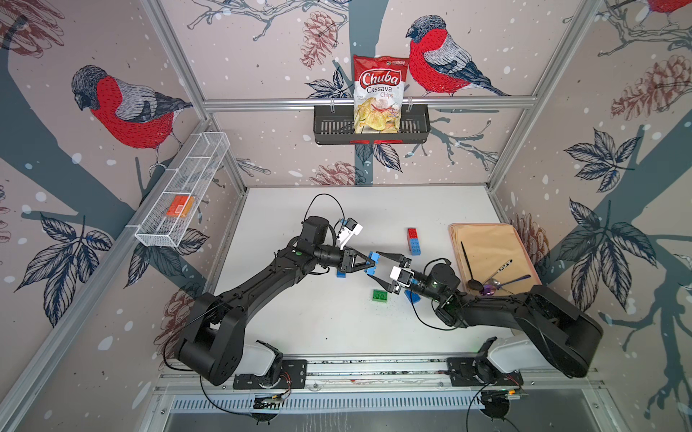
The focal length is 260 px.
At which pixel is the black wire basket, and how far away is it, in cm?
(333, 124), 96.3 cm
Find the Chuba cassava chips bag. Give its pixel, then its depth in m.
(379, 81), 0.863 m
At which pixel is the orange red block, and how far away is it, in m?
(180, 206), 0.725 m
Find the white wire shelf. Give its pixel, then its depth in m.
(180, 188), 0.799 m
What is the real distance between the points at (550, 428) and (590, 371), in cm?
22.1
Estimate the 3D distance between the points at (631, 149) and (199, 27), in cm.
121.8
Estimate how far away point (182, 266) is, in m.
0.861
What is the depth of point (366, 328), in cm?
83.7
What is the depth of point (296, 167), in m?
1.207
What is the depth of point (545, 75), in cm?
88.1
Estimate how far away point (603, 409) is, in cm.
69.9
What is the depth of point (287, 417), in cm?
69.2
